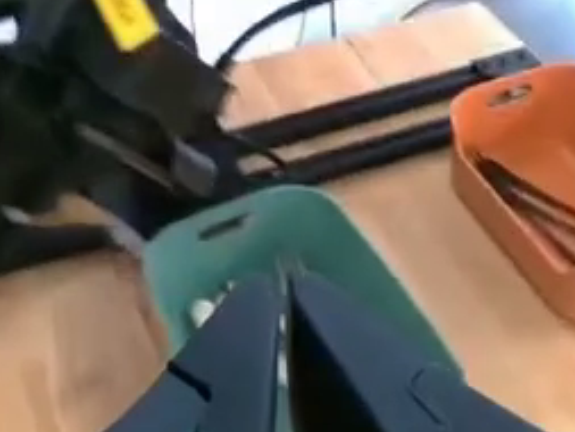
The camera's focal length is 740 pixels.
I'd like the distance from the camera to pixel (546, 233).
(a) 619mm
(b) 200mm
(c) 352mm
(a)
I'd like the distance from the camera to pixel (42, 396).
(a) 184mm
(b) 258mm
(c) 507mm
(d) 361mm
(c)
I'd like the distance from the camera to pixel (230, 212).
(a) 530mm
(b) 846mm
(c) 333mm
(a)
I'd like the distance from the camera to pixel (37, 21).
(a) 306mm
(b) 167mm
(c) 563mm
(a)
